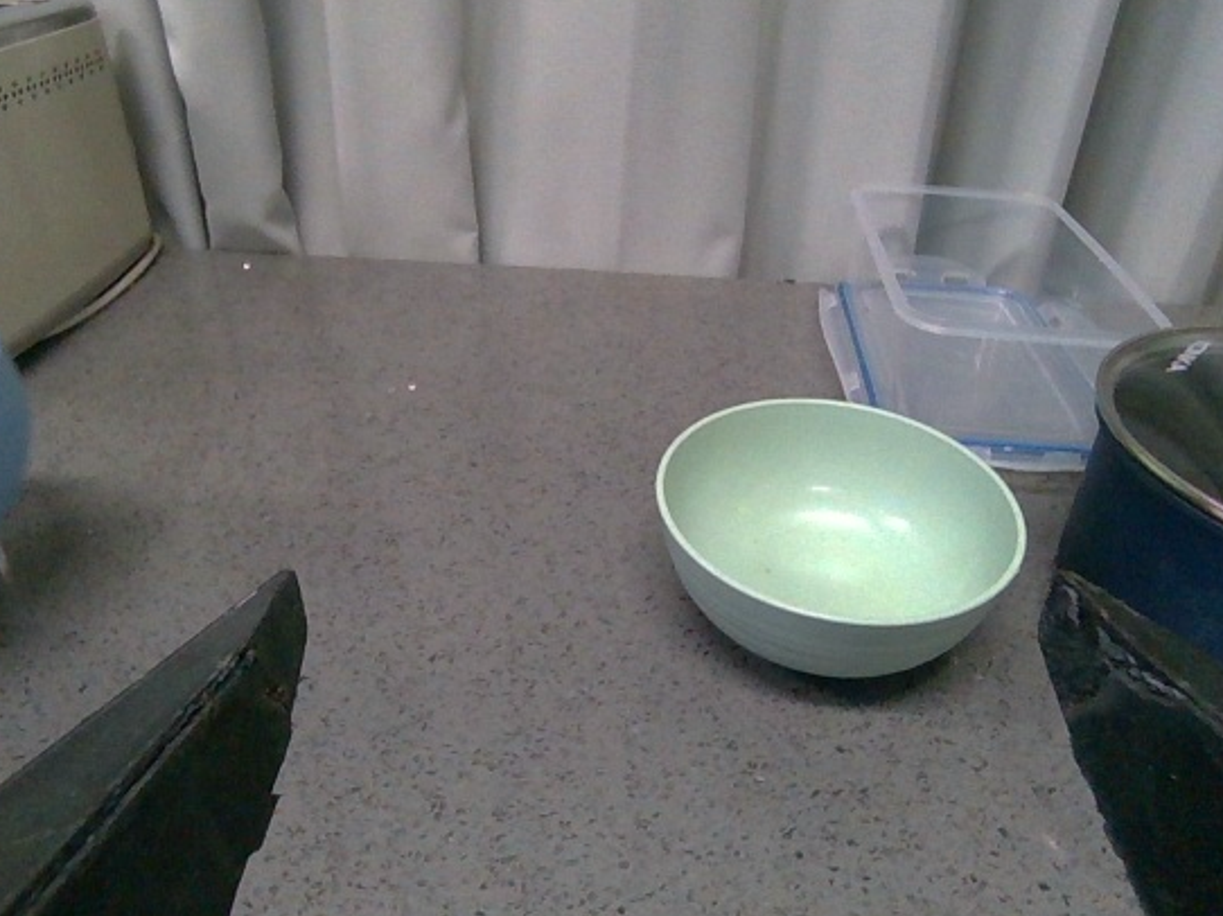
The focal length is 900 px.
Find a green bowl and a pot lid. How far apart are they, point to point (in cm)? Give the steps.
Green bowl: at (847, 540), depth ≈ 39.5 cm
Pot lid: at (1199, 402), depth ≈ 36.1 cm
Difference in the image plane ≈ 14.7 cm
Depth difference = 39.5 - 36.1 = 3.4 cm
Total distance = √(difference in the image plane² + depth difference²) = √(14.7² + 3.4²) = 15.1 cm
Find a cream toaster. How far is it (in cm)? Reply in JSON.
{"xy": [1, 195], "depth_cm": 52.2}
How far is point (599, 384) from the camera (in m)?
0.533
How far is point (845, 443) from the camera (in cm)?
40.2
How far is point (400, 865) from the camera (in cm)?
27.6
